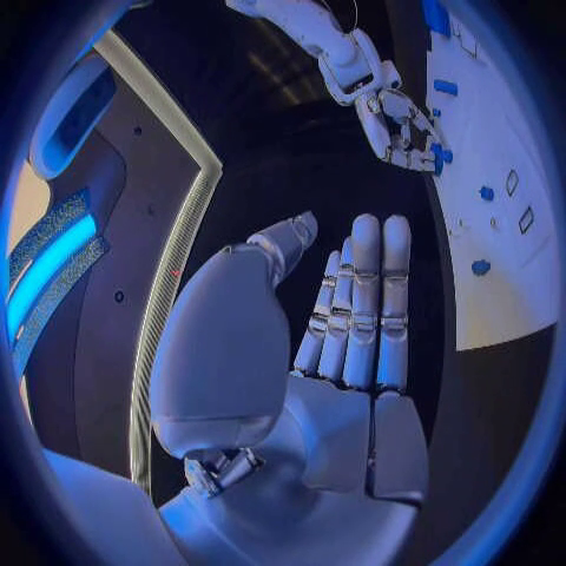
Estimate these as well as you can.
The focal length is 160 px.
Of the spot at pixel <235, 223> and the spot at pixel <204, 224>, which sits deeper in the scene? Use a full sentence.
Ranking the spot at pixel <235, 223> and the spot at pixel <204, 224> by depth, the farther comes out as the spot at pixel <204, 224>.
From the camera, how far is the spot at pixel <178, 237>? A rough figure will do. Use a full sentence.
The camera sees the spot at pixel <178, 237> at a depth of 1.12 meters.
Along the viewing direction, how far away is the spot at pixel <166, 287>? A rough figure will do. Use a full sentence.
The spot at pixel <166, 287> lies at roughly 1.00 meters from the camera.
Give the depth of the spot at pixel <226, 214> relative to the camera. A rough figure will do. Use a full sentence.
Seen from the camera, the spot at pixel <226, 214> lies at a depth of 1.14 meters.
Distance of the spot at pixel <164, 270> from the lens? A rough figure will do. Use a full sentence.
The camera sees the spot at pixel <164, 270> at a depth of 1.00 meters.
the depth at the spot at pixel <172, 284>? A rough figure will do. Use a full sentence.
The spot at pixel <172, 284> sits 1.04 meters from the camera.
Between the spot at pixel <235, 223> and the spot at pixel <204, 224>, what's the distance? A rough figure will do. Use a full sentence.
Going straight from the spot at pixel <235, 223> to the spot at pixel <204, 224> covers 0.40 meters.
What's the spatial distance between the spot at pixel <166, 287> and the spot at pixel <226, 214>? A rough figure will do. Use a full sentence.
The actual distance between the spot at pixel <166, 287> and the spot at pixel <226, 214> is close to 0.64 meters.
